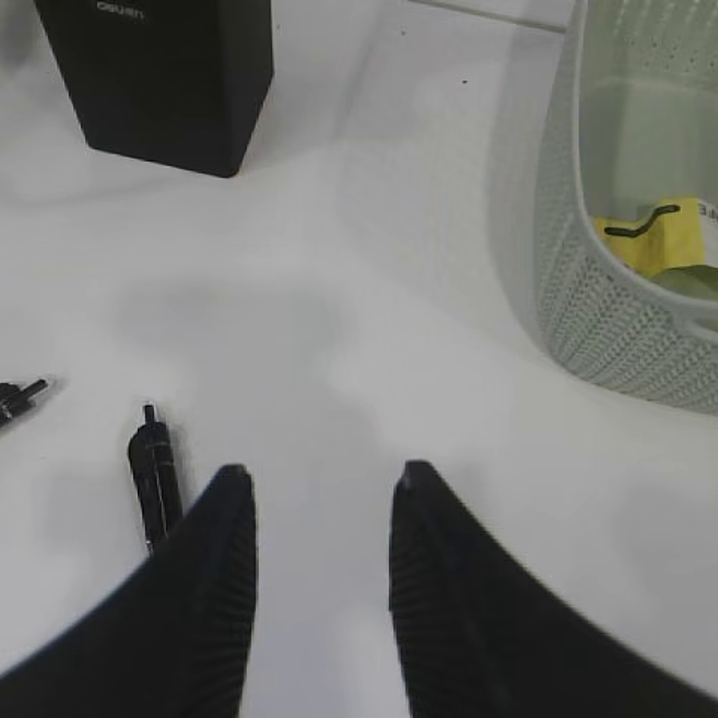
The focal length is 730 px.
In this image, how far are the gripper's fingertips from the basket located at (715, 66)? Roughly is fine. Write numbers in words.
Thirteen inches.
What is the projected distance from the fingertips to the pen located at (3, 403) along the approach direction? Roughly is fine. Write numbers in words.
Six inches.
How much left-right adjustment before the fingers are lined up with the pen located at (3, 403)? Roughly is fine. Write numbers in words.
Five inches left.
